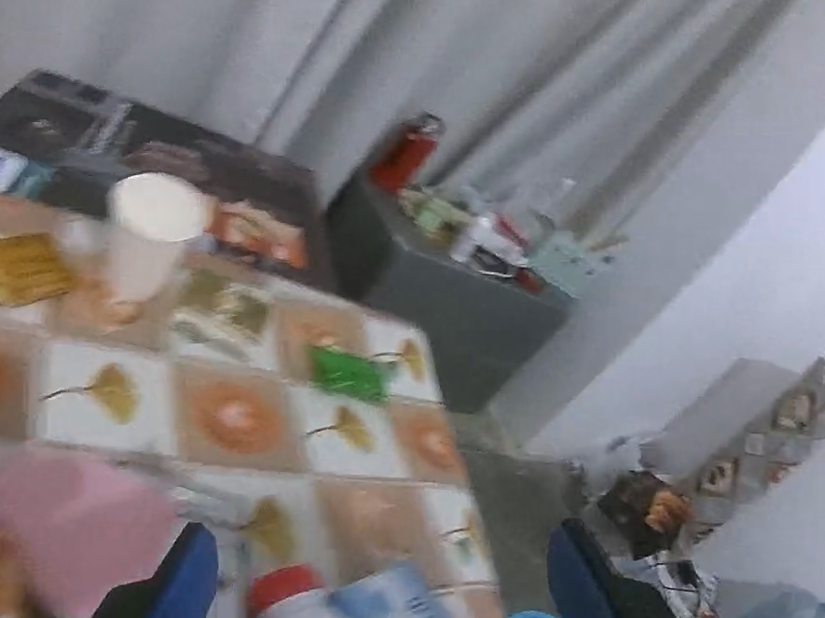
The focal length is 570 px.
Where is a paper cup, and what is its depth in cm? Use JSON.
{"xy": [156, 212], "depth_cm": 37.5}
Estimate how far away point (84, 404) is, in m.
0.336
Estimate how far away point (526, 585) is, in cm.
119.1
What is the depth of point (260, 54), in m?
0.837
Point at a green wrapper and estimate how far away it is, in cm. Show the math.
Location: (352, 377)
Opposite edges: (312, 366), (384, 384)
Apparent size = √((384 - 312)² + (384 - 366)²) = 74 px
Actual size ≈ 6.6 cm
Depth = focal length × actual size / apparent size = 570 × 6.6 / 74 = 50.8 cm
